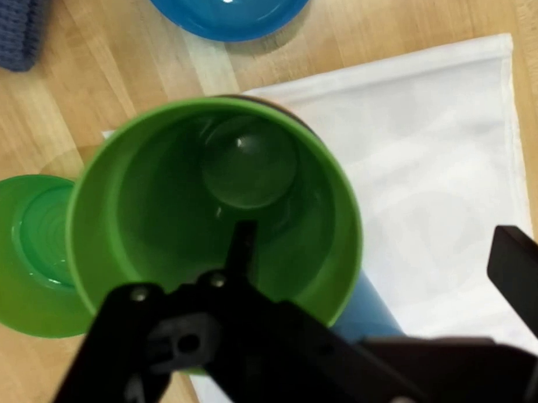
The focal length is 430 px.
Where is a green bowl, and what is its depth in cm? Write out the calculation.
Location: (0, 257)
Edges: (9, 178), (31, 335)
Size in the image = √((31 - 9)² + (335 - 178)²) = 159 px
Real size ≈ 11.4 cm
Distance from the camera = focal length · real size / size in the image = 430 · 11.4 / 159 = 30.8 cm
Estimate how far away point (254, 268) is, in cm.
13.0
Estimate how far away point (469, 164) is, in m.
0.336
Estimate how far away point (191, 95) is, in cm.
32.4
